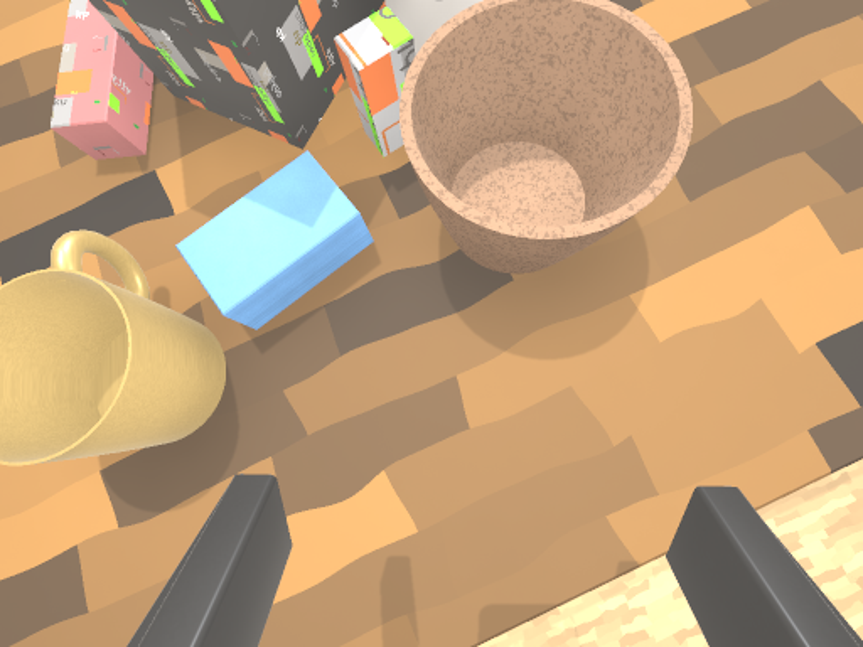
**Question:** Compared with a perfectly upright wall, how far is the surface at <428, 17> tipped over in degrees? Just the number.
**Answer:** 0

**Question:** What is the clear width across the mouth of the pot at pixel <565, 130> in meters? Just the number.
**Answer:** 0.097

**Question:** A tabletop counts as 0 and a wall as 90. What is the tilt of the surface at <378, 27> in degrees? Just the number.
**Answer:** 0

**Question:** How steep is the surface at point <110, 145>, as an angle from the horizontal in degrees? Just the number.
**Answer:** 90

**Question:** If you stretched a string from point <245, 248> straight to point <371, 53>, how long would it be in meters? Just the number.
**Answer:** 0.104

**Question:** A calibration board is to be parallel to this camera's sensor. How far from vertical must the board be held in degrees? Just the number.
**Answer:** 77

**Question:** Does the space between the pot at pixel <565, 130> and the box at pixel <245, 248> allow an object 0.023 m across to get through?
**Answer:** yes

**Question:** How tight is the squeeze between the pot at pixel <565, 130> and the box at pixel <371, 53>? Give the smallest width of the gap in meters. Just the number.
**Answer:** 0.019

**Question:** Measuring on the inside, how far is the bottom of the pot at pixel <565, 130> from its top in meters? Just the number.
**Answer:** 0.070

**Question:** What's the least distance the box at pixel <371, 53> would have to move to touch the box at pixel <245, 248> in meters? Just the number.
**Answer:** 0.036

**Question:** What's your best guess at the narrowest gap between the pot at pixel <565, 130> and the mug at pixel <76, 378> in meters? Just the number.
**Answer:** 0.120

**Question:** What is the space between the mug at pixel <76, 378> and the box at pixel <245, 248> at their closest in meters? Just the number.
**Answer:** 0.018

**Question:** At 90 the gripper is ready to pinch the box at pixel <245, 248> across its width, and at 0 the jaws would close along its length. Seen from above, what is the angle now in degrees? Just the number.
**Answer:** 40

